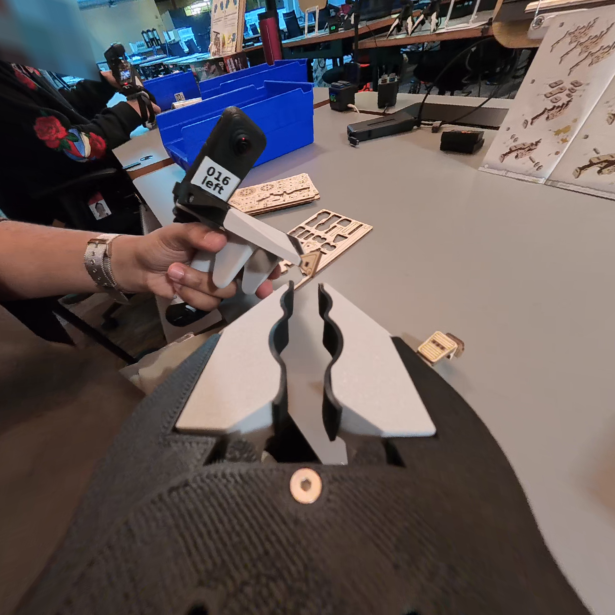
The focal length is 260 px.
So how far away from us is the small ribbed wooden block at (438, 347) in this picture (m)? From the viewpoint of this photo, the small ribbed wooden block at (438, 347) is 0.167 m away.
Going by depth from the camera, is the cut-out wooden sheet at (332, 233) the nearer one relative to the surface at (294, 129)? Yes
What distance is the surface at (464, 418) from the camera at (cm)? From where the picture was taken, the surface at (464, 418) is about 6.6 cm away.
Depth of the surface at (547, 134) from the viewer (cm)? The estimated depth of the surface at (547, 134) from the camera is 32.5 cm.
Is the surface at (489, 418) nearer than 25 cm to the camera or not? Yes
